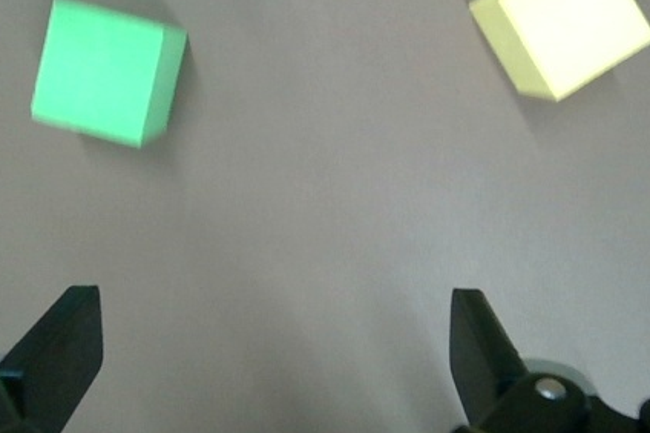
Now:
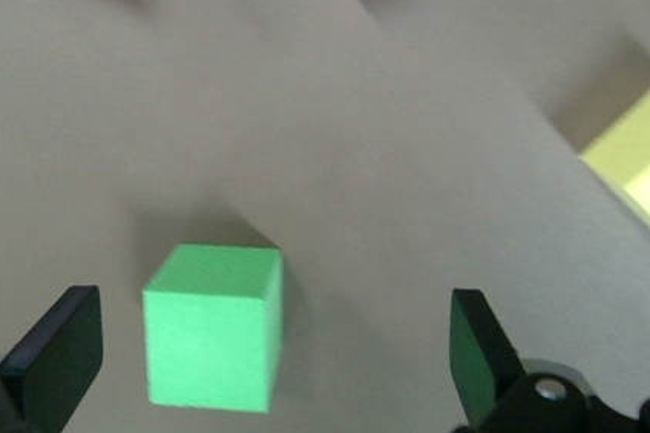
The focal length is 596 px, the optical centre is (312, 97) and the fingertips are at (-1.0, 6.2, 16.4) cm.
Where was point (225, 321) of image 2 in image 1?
[124, 49]
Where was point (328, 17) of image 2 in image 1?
out of view
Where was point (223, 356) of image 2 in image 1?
[112, 84]
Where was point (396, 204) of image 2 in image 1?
[300, 15]
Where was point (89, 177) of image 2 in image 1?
out of view
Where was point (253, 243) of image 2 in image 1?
[162, 18]
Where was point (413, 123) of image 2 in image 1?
out of view
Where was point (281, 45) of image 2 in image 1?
out of view
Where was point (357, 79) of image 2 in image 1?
out of view
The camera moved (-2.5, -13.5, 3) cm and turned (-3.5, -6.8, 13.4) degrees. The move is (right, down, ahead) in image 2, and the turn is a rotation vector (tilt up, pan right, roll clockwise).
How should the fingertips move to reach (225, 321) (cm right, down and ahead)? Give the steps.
Match in image 1: (124, 49)
Lens distortion: small
With the camera's turn undone = (124, 49) rotated by (3.5, 6.8, -13.4) degrees = (188, 50)
Disparity in y = 50 - 321 = -271 px
Pixels from centre = 50 - 97 = -47 px
Depth = (focal length * move down - pixels from centre * move ahead) / disparity = (596 * (-13.5) - (-47) * 3) / (-271) = (-8046 - (-141)) / (-271) = -7905 / (-271) = 29.2 cm
Right of the camera = (x - centre x) * depth / focal length = (225 - 312) * 29.2 / 596 = -4.3 cm
Down from the camera = (y - centre y) * depth / focal length = (321 - 97) * 29.2 / 596 = 11.0 cm
Offset = (right, down, depth) - fingertips = (-4.3, 11.0, 29.2) - (-1.0, 6.2, 16.4) = (-3.3, 4.8, 12.8) cm
Would closing now pinch that exact spot? no
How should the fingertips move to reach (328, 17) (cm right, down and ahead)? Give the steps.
Match in image 1: out of view, so can't triangulate
Depth ≈ 32.2 cm
Right of the camera = (x - centre x) * depth / focal length = (328 - 312) * 32.2 / 596 = 0.9 cm
Down from the camera = (y - centre y) * depth / focal length = (17 - 97) * 32.2 / 596 = -4.3 cm
Offset = (right, down, depth) - fingertips = (0.9, -4.3, 32.2) - (-1.0, 6.2, 16.4) = (1.9, -10.5, 15.8) cm
Would closing now pinch that exact spot? no
